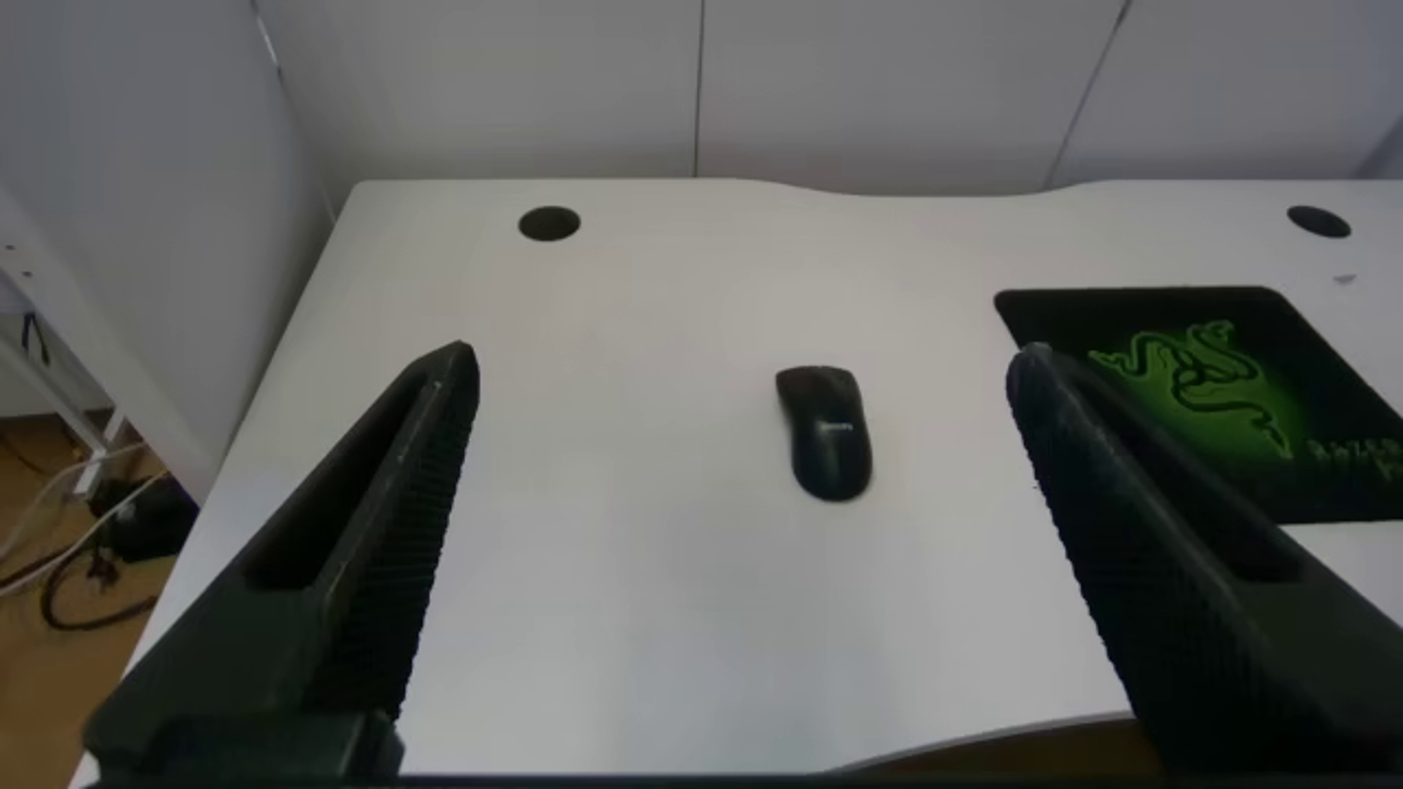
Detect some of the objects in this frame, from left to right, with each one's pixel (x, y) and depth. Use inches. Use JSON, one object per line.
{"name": "black power adapter", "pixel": [154, 524], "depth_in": 47.3}
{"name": "black computer mouse", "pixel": [831, 452], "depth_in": 18.3}
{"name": "black green mouse pad", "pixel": [1237, 375], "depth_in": 22.5}

